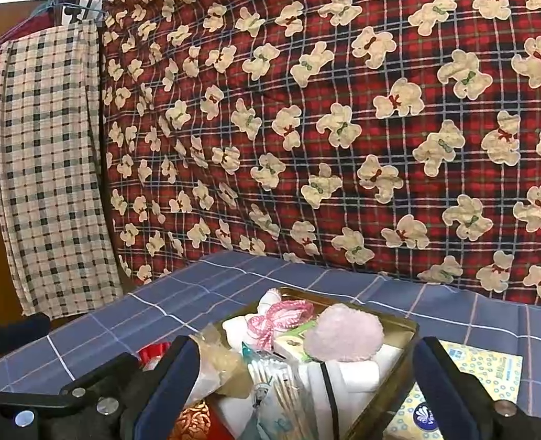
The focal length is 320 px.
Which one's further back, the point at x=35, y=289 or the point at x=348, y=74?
point at x=35, y=289
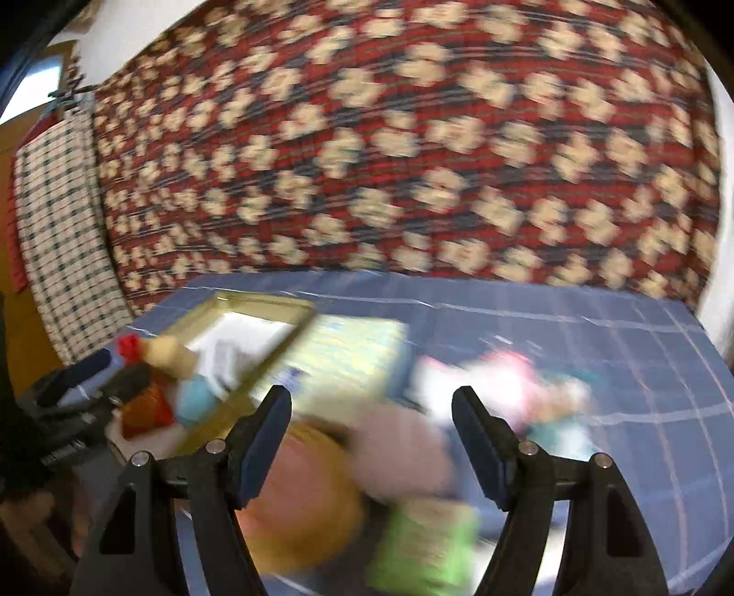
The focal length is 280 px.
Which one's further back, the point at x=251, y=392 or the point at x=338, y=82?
point at x=338, y=82
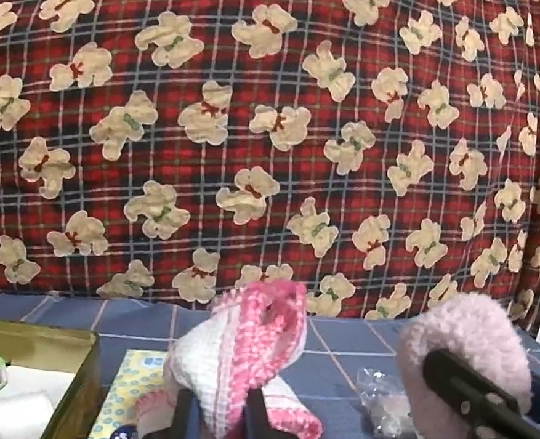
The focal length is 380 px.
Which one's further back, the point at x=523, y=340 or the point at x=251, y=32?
point at x=523, y=340
